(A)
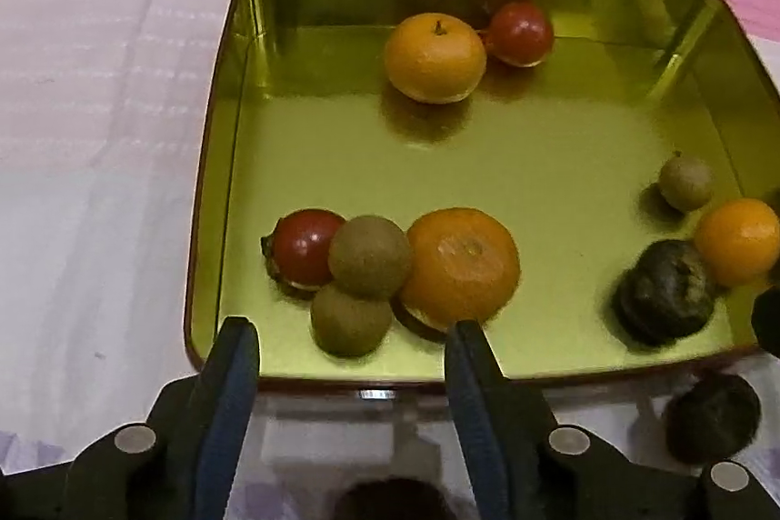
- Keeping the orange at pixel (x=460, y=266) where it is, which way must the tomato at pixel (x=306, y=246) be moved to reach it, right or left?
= right
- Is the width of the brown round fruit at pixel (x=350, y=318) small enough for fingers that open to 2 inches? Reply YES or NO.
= YES
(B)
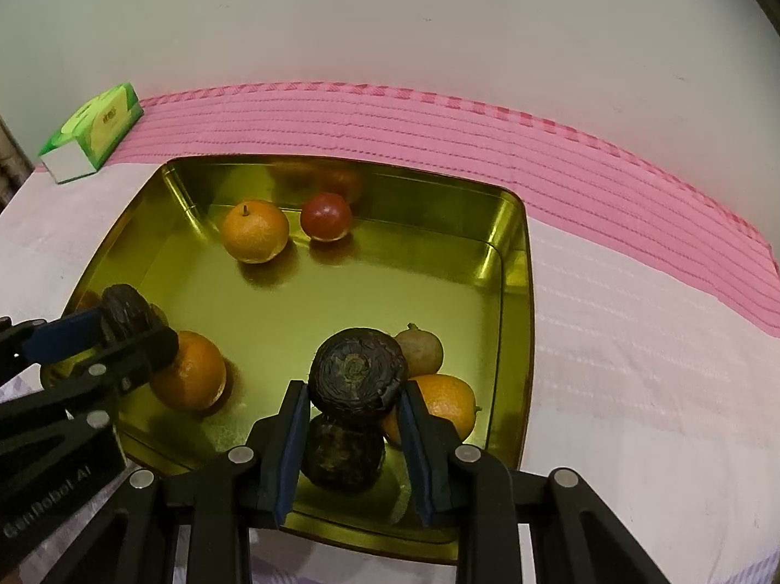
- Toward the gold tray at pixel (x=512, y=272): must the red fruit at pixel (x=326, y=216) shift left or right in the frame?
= right
